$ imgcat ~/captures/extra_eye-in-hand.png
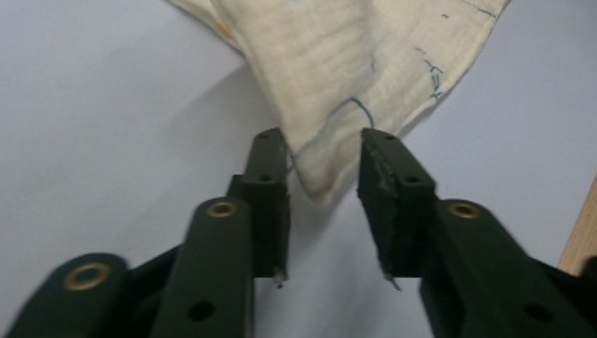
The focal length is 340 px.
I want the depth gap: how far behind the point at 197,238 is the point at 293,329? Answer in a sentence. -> The point at 293,329 sits deeper in the scene than the point at 197,238, by 43mm.
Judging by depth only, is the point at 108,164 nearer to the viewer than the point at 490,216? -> No
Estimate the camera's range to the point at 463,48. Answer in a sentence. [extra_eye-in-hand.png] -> The range from the camera to the point at 463,48 is 172mm.
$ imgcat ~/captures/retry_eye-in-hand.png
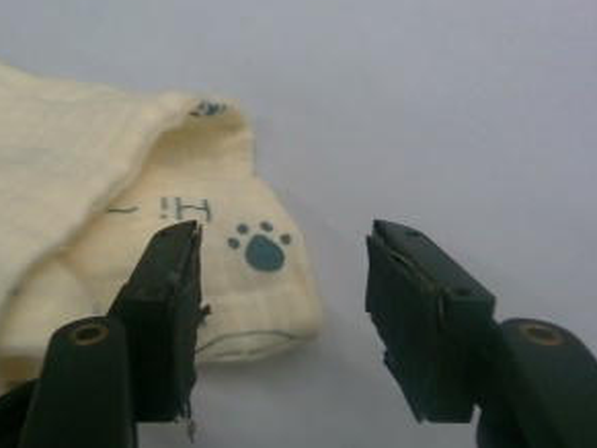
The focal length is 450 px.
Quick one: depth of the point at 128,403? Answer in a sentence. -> The point at 128,403 has a depth from the camera of 53mm.
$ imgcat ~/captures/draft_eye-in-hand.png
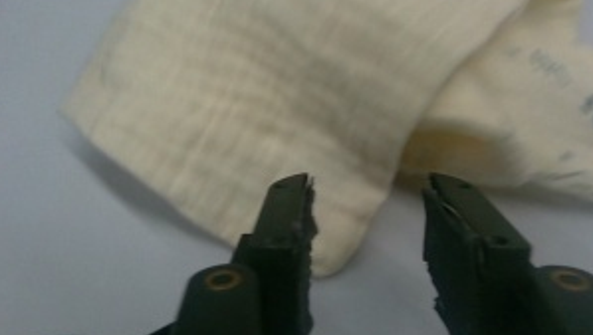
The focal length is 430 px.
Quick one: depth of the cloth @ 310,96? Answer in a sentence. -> The cloth @ 310,96 has a depth from the camera of 147mm.
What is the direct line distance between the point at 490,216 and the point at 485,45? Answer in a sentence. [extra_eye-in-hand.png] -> In the real scene, the point at 490,216 and the point at 485,45 are separated by 142mm, point to point.
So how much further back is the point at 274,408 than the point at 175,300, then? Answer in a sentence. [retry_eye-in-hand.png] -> Along the optical axis, the point at 274,408 is offset behind the point at 175,300 by 55mm.
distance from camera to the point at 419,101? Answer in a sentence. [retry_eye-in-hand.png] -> The point at 419,101 lies at roughly 184mm from the camera.
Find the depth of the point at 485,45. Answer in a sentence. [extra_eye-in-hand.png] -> The point at 485,45 sits 177mm from the camera.
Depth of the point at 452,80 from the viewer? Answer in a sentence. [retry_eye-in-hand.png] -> Judging by eye, the point at 452,80 is 190mm from the camera.
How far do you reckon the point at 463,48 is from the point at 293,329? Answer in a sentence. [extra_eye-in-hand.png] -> distance from the point at 463,48 to the point at 293,329 is roughly 154mm
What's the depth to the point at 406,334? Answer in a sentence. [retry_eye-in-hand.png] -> The picture puts the point at 406,334 at a depth of 83mm.
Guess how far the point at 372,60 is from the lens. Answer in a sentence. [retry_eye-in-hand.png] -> The distance between the camera and the point at 372,60 comes out to 194mm.
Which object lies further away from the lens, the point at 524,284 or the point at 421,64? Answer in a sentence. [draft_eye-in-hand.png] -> Of the point at 524,284 and the point at 421,64, the one with the larger depth is the point at 421,64.
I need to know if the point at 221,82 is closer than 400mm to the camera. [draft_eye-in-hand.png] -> Yes
